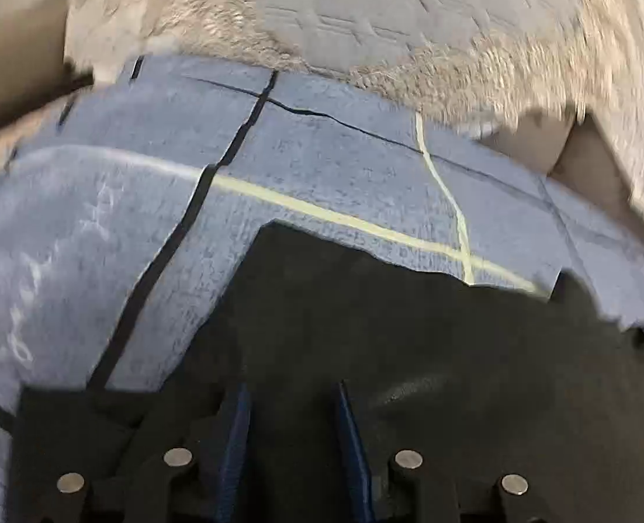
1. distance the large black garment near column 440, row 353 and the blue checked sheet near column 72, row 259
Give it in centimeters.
17.1
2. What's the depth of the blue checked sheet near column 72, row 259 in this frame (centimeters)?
13.5
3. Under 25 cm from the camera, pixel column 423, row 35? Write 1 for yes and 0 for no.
0
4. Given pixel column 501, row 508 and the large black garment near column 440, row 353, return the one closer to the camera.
pixel column 501, row 508
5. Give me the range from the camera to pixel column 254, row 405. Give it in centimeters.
11.3
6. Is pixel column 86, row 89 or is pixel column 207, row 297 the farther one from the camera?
pixel column 86, row 89
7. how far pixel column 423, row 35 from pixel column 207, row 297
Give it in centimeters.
37.2
